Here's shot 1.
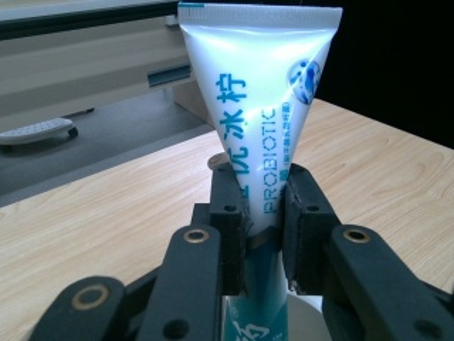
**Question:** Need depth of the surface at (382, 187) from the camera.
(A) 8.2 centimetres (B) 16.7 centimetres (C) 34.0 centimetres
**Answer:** (C)

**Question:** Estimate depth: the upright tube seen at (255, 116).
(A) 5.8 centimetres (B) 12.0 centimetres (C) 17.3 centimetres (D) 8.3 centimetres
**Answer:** (D)

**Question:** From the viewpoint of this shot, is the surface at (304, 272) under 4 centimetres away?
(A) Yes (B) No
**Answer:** (B)

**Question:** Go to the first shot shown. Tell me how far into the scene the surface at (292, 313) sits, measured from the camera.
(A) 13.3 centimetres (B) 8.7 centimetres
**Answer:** (A)

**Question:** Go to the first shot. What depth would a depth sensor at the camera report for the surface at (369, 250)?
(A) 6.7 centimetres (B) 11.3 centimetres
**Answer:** (A)

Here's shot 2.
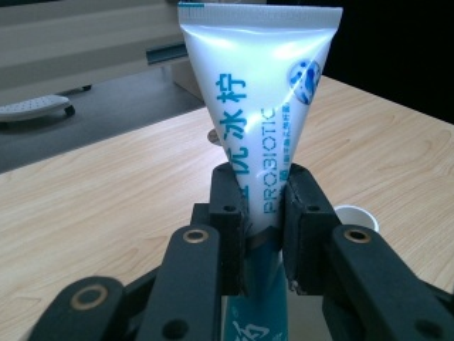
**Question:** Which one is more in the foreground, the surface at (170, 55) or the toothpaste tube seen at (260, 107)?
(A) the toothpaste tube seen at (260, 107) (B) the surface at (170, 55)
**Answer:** (A)

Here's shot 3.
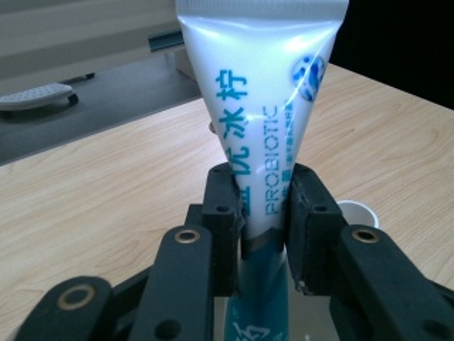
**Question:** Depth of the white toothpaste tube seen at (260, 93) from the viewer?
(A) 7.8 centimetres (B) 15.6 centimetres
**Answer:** (A)

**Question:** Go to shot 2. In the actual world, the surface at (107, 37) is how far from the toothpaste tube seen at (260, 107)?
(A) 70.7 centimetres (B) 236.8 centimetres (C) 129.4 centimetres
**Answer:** (C)

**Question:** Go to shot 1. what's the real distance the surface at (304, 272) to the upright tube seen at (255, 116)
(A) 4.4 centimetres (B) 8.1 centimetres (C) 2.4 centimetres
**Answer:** (A)

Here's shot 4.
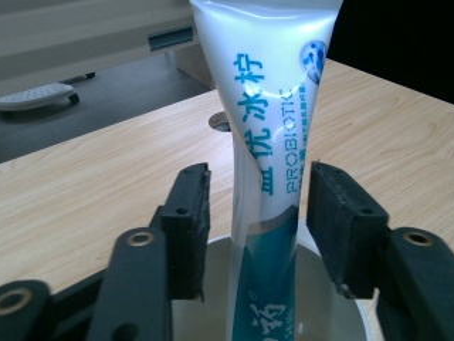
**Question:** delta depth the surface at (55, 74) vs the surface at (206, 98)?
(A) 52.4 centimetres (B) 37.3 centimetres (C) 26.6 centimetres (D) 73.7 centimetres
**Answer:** (D)

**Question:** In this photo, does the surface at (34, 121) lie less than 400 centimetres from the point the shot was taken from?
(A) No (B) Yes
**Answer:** (B)

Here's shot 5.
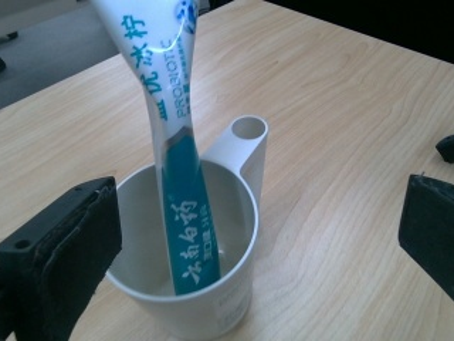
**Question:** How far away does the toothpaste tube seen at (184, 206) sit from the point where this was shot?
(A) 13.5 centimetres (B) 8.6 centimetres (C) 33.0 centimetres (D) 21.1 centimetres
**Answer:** (A)

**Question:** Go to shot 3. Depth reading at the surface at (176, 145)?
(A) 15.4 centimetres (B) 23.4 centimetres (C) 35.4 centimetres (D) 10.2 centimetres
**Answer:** (C)

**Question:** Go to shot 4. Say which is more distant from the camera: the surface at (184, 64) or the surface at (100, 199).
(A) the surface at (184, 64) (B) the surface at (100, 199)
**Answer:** (A)

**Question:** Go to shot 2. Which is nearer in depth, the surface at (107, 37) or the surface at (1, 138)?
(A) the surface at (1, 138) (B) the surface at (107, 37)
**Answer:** (B)

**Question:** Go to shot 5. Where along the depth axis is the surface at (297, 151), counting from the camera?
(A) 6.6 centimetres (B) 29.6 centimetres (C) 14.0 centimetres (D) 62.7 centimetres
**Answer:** (B)

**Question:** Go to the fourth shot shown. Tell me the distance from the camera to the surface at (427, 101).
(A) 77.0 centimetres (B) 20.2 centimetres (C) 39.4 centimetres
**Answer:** (C)

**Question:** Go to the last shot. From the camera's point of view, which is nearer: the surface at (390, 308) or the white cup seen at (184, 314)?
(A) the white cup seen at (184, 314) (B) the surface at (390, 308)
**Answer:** (A)

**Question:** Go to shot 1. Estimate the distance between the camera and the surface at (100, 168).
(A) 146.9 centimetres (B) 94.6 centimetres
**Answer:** (A)

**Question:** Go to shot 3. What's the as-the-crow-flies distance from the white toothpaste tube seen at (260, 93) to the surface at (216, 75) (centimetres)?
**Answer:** 1.2 centimetres

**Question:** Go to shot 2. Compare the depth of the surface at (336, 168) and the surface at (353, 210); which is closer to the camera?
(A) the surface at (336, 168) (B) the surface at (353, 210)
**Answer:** (B)

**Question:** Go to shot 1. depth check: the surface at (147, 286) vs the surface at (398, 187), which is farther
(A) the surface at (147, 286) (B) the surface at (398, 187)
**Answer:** (B)

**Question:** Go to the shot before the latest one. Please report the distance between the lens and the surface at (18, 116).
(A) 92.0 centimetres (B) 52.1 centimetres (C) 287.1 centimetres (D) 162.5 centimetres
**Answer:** (D)

